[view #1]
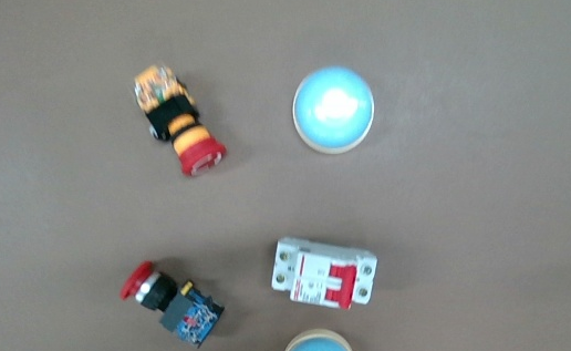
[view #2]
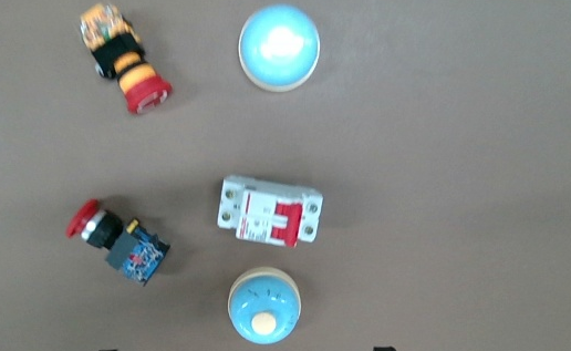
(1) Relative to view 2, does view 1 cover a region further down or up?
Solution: up
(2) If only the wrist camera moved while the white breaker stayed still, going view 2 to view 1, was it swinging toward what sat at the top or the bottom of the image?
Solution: the top
